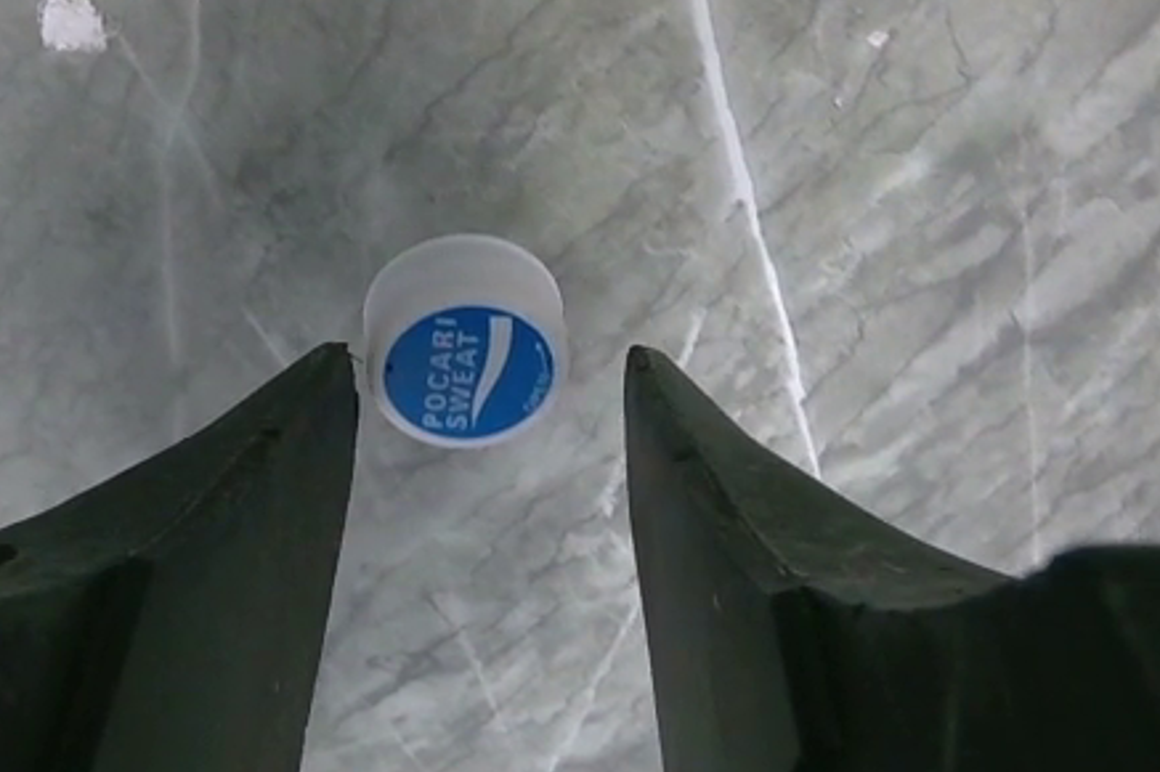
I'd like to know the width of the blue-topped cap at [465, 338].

2.9 cm

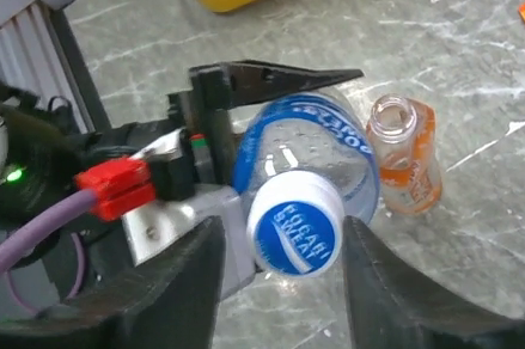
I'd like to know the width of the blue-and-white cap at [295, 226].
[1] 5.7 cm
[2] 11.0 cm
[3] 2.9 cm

[3]

